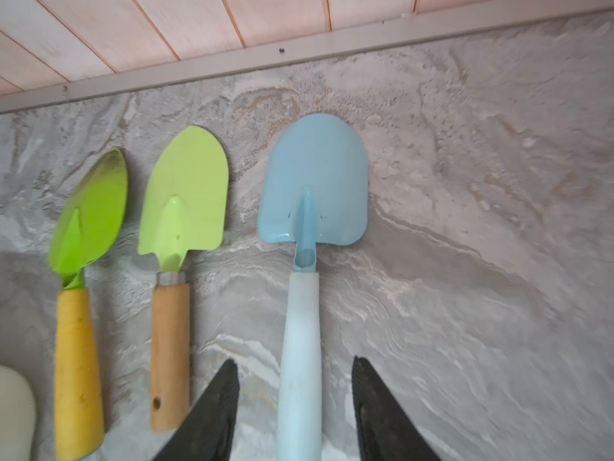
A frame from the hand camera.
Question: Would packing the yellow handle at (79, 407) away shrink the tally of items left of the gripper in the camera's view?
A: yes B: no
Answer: A

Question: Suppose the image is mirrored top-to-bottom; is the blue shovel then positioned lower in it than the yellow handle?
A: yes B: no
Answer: A

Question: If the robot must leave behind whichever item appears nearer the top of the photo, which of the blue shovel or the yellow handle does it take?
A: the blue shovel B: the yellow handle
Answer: B

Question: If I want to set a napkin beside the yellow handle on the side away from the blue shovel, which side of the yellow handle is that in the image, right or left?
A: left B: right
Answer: A

